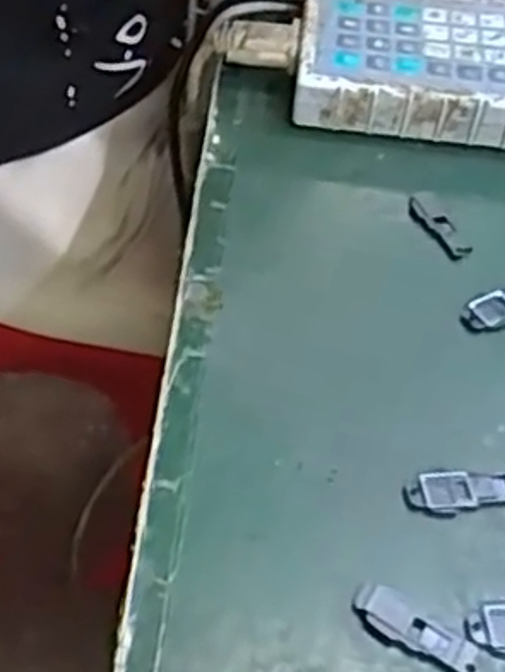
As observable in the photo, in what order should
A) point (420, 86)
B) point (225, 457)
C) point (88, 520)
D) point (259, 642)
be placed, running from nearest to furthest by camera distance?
point (259, 642) → point (225, 457) → point (420, 86) → point (88, 520)

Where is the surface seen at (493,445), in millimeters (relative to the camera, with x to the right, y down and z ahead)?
(86, 38, 380)

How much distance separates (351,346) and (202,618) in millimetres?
126

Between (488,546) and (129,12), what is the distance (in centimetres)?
40.1

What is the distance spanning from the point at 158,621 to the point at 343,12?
0.313 meters

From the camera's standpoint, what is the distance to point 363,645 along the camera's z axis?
333 millimetres

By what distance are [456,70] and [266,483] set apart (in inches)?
9.06

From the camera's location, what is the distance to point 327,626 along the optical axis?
13.21 inches

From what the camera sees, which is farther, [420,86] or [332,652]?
[420,86]

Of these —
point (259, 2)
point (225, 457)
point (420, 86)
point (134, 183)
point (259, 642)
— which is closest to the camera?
point (259, 642)

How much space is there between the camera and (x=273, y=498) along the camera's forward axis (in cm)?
36.3

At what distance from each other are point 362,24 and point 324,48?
2.7cm

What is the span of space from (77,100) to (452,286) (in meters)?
0.309

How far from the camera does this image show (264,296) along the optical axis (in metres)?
0.419

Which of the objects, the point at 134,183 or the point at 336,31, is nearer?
the point at 336,31

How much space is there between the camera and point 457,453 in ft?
1.239

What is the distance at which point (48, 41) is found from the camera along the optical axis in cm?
60.9

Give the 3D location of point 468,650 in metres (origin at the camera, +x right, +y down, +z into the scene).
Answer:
(0.066, 0.095, 0.334)

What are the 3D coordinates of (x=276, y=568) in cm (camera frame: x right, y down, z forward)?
(0.7, 7.5, 34.6)

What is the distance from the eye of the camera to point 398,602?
0.340 metres

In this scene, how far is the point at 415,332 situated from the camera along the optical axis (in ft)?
1.365

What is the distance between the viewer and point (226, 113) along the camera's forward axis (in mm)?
485

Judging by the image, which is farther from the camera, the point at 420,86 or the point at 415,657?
the point at 420,86
